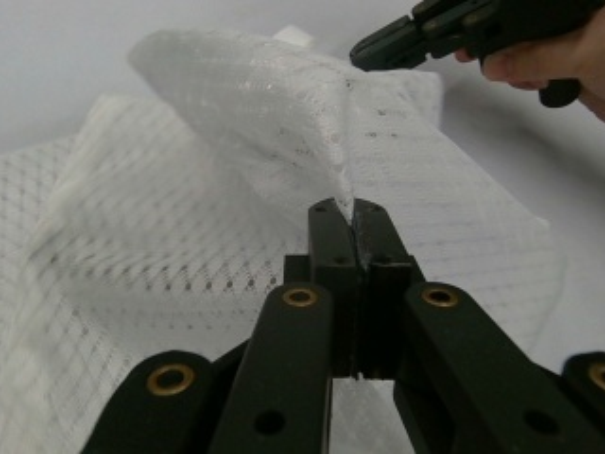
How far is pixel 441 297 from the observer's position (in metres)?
0.077

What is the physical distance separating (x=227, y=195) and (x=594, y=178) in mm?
283

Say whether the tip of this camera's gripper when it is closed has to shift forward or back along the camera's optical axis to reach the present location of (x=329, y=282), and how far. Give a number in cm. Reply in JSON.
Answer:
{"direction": "back", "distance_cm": 2.9}

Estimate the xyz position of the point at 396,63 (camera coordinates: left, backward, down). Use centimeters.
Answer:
(-5.5, -24.0, -9.6)

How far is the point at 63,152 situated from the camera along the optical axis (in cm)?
17.4

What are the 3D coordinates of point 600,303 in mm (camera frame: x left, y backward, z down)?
(-180, -246, 46)

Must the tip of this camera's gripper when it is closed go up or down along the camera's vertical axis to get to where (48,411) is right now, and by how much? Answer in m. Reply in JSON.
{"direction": "down", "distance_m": 0.053}

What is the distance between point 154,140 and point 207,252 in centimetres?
6.4

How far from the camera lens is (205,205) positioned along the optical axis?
18.3 cm

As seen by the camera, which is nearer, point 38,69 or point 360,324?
point 360,324

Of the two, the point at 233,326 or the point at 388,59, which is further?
the point at 388,59

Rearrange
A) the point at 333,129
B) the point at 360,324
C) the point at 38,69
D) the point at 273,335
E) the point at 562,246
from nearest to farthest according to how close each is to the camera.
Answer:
the point at 273,335
the point at 360,324
the point at 333,129
the point at 38,69
the point at 562,246

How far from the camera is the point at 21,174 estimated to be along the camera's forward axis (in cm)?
16.2

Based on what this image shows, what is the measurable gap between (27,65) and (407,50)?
0.196 m

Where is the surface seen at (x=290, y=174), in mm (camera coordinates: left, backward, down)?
(5, -157, -20)

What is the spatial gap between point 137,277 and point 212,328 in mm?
35

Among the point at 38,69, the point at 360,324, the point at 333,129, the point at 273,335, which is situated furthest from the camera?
the point at 38,69

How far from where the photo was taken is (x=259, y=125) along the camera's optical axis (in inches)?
6.06

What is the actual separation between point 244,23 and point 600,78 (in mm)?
210

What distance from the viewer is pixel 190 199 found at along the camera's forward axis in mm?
183

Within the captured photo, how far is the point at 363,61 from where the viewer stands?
242 mm

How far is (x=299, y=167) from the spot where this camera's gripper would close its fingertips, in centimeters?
4.9

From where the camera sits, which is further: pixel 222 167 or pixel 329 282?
pixel 222 167

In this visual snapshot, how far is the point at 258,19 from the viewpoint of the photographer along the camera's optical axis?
26.5cm

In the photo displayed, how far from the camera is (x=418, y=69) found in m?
0.298

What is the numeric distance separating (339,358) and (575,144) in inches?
12.88

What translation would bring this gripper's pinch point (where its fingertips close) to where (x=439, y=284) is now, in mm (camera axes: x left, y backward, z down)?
(-16, 34, 5)
